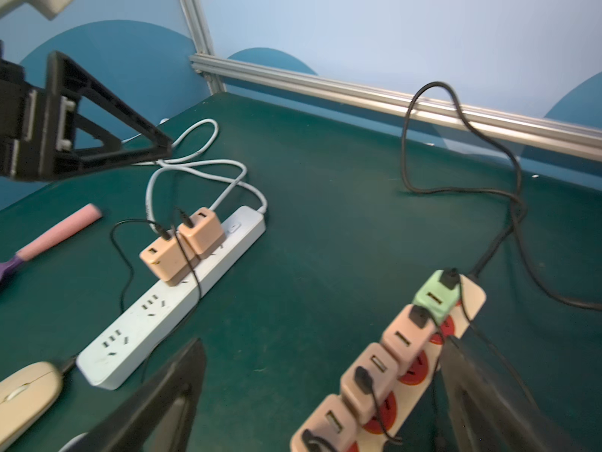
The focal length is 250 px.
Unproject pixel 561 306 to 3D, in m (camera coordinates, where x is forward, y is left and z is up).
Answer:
(0.273, -0.297, -0.085)

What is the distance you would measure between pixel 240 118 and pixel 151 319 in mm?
511

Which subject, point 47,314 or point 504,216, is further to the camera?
point 504,216

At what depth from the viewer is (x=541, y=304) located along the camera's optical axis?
27.6 centimetres

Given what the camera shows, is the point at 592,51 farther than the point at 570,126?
No

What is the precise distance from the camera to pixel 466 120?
378mm

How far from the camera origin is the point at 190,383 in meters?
0.093

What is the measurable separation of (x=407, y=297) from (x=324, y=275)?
0.340 feet

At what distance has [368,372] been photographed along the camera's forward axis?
18.6cm

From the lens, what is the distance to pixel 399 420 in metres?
0.207

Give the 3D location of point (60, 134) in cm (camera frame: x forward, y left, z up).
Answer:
(15.2, 13.7, 4.9)

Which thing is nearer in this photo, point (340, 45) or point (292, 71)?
point (340, 45)

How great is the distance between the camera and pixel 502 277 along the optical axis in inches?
11.90

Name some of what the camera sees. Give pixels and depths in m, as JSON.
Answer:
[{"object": "beige strip", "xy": [474, 298], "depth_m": 0.264}, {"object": "white strip", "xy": [139, 324], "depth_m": 0.288}]

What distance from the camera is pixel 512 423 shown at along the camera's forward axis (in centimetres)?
6.2

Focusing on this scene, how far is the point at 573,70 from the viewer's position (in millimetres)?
307

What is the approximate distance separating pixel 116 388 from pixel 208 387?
95mm

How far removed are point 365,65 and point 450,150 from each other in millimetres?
229
